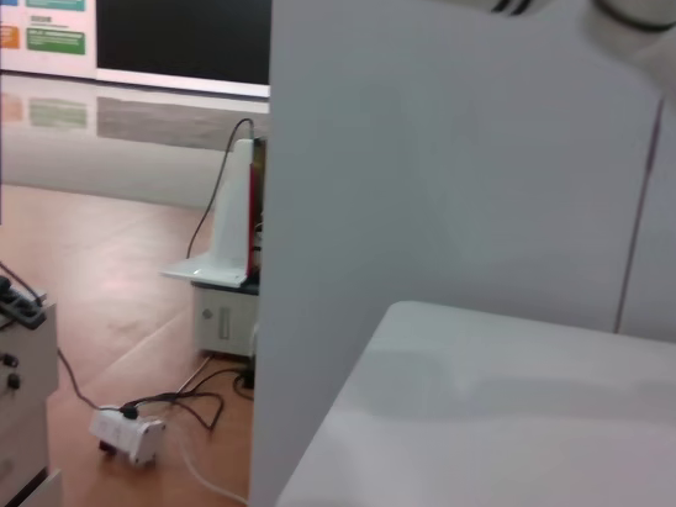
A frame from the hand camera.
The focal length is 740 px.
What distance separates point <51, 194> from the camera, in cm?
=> approx. 333.5 cm
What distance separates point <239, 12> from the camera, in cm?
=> approx. 304.7 cm
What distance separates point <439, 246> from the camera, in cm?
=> approx. 72.6 cm
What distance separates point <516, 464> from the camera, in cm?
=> approx. 49.2 cm
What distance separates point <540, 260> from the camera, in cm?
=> approx. 70.8 cm
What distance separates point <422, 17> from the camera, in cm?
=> approx. 66.8 cm
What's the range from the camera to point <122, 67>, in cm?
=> approx. 324.4 cm
